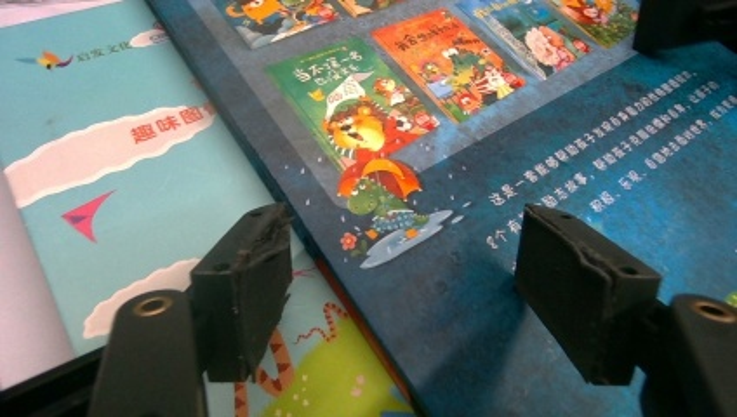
farther one between point (30, 37) and point (294, 282) ... point (30, 37)
the blue book @ (565, 174) depth estimate (millimetres) ... 111
viewer distance to the teal book @ (113, 174) (millimetres) ... 112
